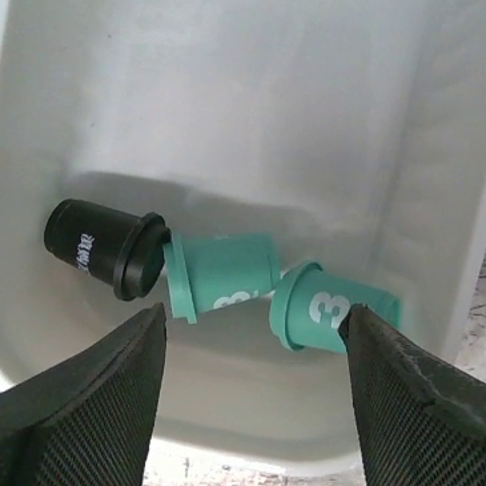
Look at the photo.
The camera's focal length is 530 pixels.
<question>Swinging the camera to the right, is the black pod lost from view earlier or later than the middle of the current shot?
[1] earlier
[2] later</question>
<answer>1</answer>
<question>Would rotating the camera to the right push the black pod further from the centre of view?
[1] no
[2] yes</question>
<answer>2</answer>
